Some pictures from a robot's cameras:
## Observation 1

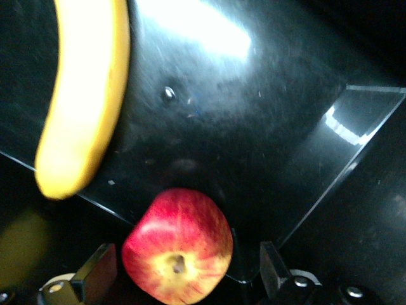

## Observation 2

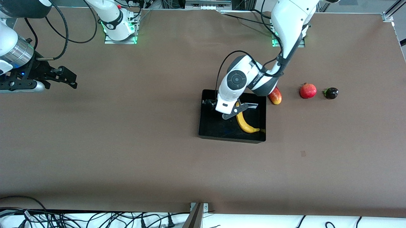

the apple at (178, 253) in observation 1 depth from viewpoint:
14.7 cm
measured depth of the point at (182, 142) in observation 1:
19.0 cm
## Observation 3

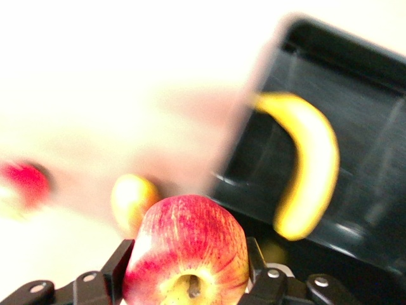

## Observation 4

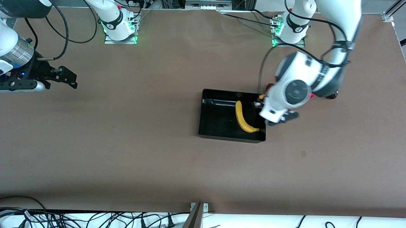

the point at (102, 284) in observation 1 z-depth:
13.0 cm
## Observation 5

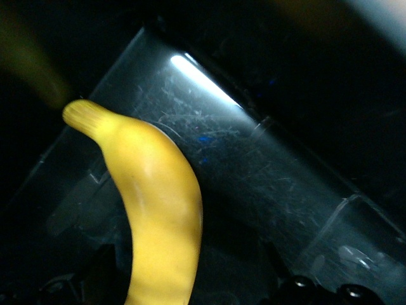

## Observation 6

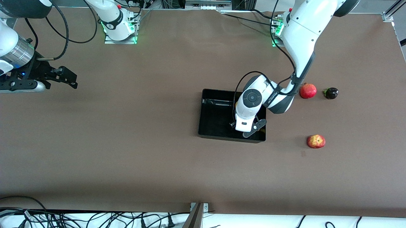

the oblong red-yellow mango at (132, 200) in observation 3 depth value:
30.9 cm
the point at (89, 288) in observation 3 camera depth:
10.3 cm
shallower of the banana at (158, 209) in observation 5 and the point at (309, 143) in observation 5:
The banana at (158, 209) in observation 5
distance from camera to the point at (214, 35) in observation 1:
16.9 cm
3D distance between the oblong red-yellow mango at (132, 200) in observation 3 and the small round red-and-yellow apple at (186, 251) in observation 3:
21.6 cm
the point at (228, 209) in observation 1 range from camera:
20.8 cm
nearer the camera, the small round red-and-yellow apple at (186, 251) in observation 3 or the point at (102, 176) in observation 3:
The small round red-and-yellow apple at (186, 251) in observation 3
